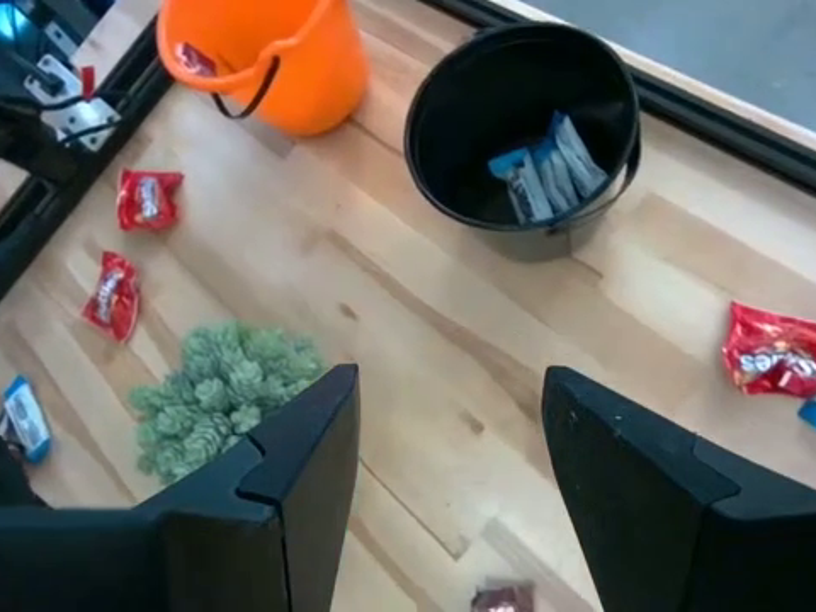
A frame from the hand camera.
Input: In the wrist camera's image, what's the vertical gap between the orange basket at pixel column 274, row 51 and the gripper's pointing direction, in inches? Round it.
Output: Should be 3 inches up.
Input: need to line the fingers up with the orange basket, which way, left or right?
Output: Confirmed: left.
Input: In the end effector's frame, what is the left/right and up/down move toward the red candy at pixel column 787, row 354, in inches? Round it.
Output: Go 9 inches to the right and 4 inches down.
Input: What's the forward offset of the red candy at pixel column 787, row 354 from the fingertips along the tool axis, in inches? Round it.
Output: Around 9 inches to go.
